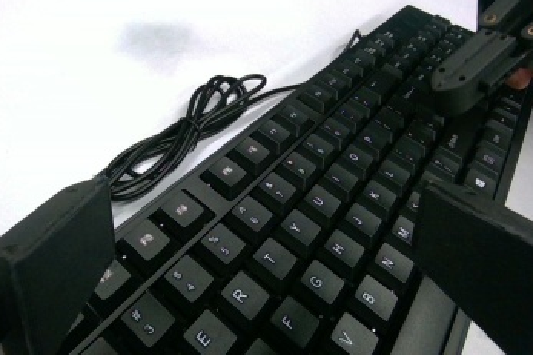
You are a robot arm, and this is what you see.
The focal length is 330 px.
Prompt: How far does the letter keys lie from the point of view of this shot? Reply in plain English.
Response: I'd say 13.8 centimetres.

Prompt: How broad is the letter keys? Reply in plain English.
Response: 1.4 centimetres, roughly.

